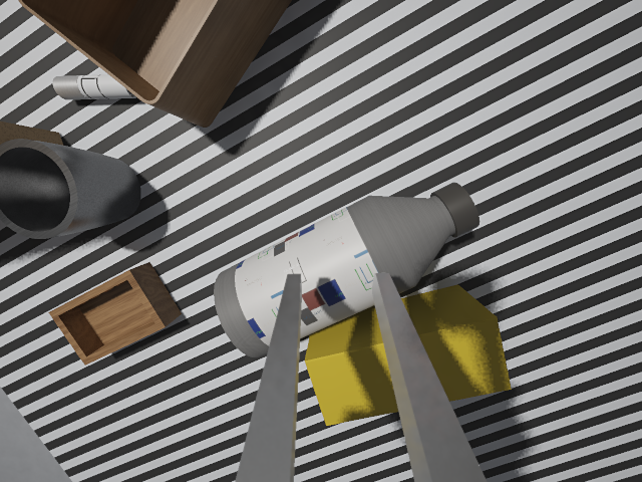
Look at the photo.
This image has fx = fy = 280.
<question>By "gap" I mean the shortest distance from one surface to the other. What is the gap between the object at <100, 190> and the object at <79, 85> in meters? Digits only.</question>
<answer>0.036</answer>
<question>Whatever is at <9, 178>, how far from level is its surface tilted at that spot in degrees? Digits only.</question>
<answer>89</answer>
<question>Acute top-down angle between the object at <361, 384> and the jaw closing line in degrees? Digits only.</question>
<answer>16</answer>
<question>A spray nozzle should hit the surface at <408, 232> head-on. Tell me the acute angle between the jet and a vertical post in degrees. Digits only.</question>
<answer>33</answer>
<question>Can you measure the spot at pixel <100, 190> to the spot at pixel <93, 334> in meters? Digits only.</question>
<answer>0.131</answer>
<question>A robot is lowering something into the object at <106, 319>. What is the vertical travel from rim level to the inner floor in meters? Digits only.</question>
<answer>0.016</answer>
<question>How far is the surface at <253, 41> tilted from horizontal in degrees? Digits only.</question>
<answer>90</answer>
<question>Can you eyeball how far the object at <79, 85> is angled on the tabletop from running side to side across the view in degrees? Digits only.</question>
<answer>0</answer>
